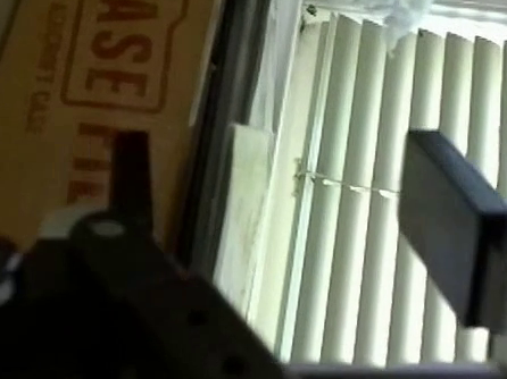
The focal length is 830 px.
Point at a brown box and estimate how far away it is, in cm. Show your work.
Location: (105, 52)
Endpoints: (16, 13), (208, 53)
Size in the image = √((208 − 16)² + (53 − 13)²) = 196 px
Physical size ≈ 5.1 cm
Depth = focal length × physical size ÷ size in the image = 830 × 5.1 ÷ 196 = 21.6 cm
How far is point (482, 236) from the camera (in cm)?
13.1
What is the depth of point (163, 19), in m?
0.217
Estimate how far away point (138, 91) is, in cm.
20.8
